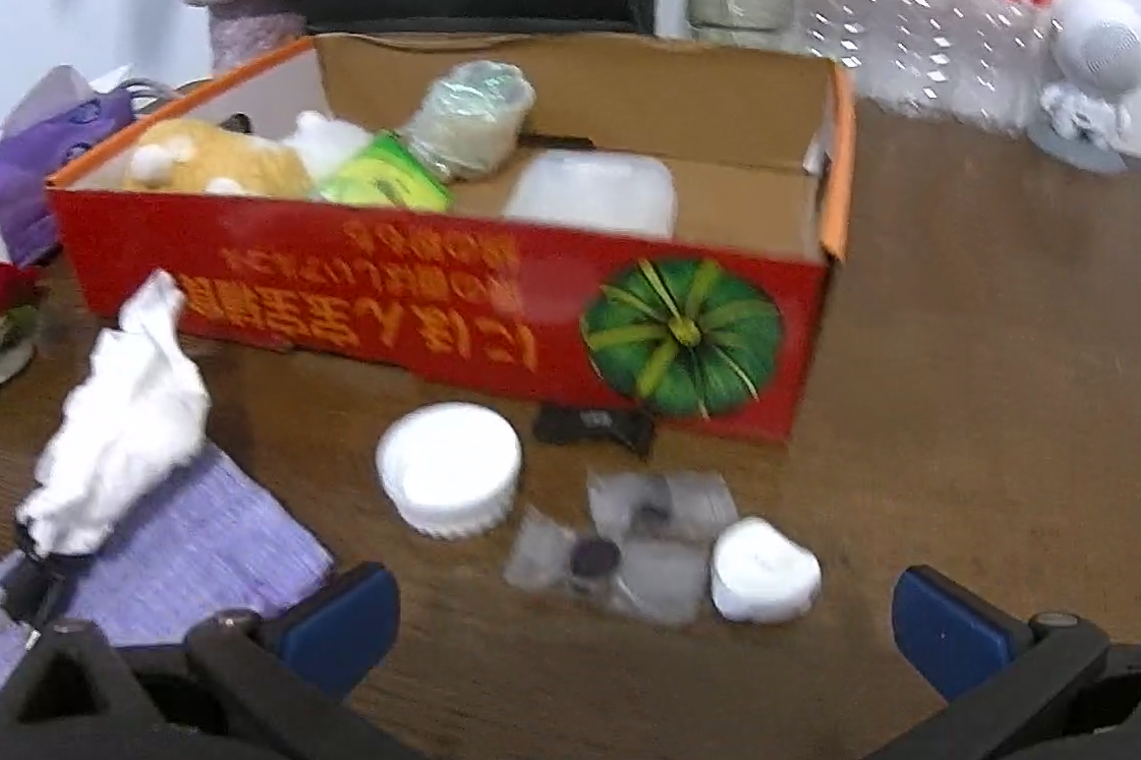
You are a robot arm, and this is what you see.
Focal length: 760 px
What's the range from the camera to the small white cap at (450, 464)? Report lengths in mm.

206 millimeters

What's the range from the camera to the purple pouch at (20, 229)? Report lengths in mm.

304 millimeters

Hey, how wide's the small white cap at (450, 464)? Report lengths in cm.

3.9 centimeters

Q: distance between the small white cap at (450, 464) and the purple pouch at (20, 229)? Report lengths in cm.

32.6 centimeters

